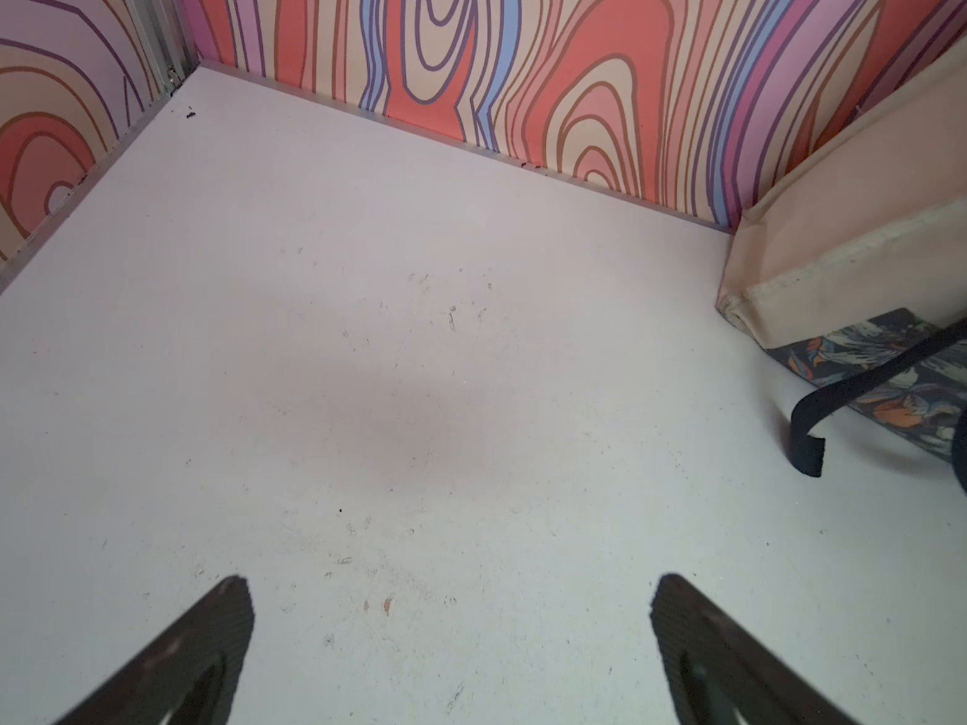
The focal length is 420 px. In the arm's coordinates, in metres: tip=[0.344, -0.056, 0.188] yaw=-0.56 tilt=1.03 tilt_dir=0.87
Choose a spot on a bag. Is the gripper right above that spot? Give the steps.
Bag: pixel (882, 212)
Going straight down, the gripper lands at: (379, 623)
Offset right in the image ≈ 0.336 m
Offset up in the image ≈ 0.245 m
Image right, in the arm's axes = (cos(yaw), sin(yaw)) = (cos(-0.56), sin(-0.56)) = (0.847, -0.531)
Image up, in the arm's axes = (-sin(yaw), cos(yaw)) = (0.531, 0.847)
Move = offset right × image right + offset up × image up = 0.336 × (0.847, -0.531) + 0.245 × (0.531, 0.847) = (0.415, 0.029) m
New position = tip + move = (0.344, -0.056) + (0.415, 0.029) = (0.759, -0.027) m
Length of the move = √(0.415² + 0.029²) = 0.416 m
Lined up (within 0.02 m)? 0.416 ≥ 0.02, so no
